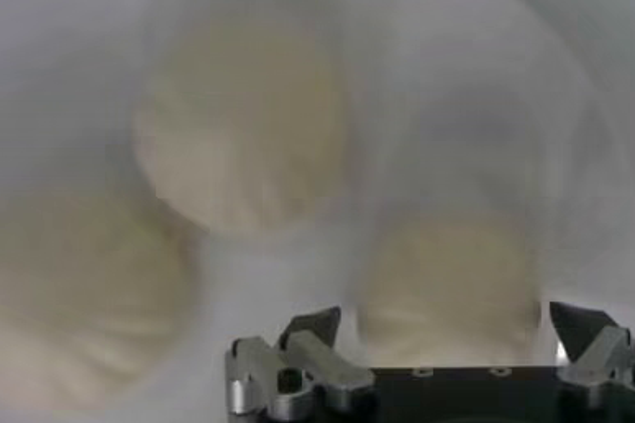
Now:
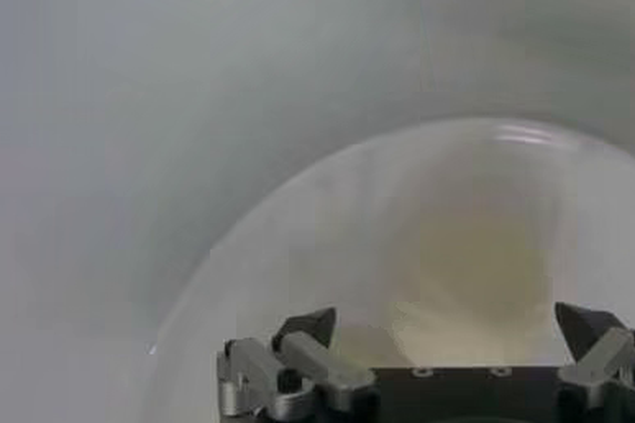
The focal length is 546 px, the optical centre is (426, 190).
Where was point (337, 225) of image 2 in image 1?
[71, 52]
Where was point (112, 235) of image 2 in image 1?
out of view
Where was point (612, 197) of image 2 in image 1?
[427, 13]
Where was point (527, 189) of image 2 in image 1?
[315, 3]
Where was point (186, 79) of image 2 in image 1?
out of view
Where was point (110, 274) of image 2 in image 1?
out of view
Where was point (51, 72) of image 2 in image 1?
out of view
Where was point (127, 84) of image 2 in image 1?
out of view
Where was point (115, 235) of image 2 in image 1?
out of view
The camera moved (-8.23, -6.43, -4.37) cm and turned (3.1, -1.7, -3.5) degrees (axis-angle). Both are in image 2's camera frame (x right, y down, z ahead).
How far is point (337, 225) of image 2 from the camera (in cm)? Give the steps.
Same point in image 1: (71, 52)
Lens distortion: small
Corrected for the turn = (71, 52) rotated by (-3.1, 1.7, 3.5) degrees = (106, 65)
Disparity in x = 106 − 337 = -231 px
Pixels from centre = 106 − 426 = -320 px
Depth = (focal length × move right − pixels from centre × move ahead) ÷ disparity = (546 × (-8.23) − (-320) × (-4.37)) ÷ (-231) = (-4493.58 − 1398.4) ÷ (-231) = -5891.98 ÷ (-231) = 25.5 cm
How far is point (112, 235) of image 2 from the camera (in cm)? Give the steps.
Same point in image 1: out of view, so can't triangulate
Depth ≈ 24.0 cm
